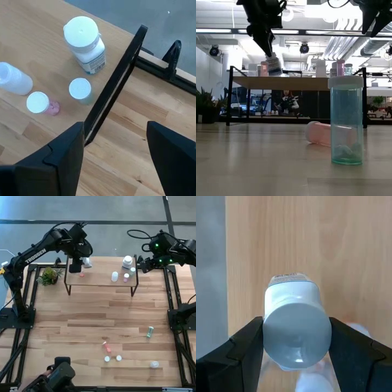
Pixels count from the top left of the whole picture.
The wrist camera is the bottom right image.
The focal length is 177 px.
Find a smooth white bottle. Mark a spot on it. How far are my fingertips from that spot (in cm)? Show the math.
Where the fingertips would meet: pixel (298, 326), depth ≈ 11.0 cm
Smooth white bottle: pixel (294, 324), depth ≈ 9.5 cm
Forward = object depth - fingertip depth = 9.5 - 11.0 = -1.5 cm
Right of the fingertips ≈ -0.4 cm
Down from the fingertips ≈ -0.4 cm
Distance = √(forward² + right² + down²) = √((-1.5)² + (-0.4)² + (-0.4)²) = 1.6 cm
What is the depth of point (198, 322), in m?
1.10
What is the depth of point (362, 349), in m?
0.07
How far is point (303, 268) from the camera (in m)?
0.20
